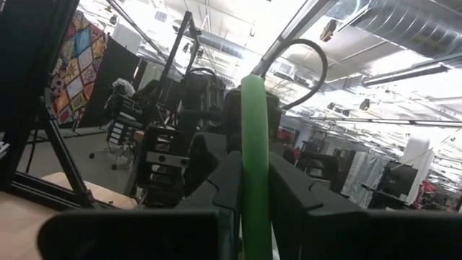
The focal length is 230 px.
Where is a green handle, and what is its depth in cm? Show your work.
Location: (255, 166)
Opposite edges: (242, 167), (268, 166)
Size in the image = √((268 − 242)² + (167 − 166)²) = 26 px
True size ≈ 1.0 cm
Depth = focal length × true size / size in the image = 230 × 1.0 / 26 = 8.8 cm
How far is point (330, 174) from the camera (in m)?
0.221
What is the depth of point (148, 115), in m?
2.058
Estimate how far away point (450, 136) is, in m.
3.673
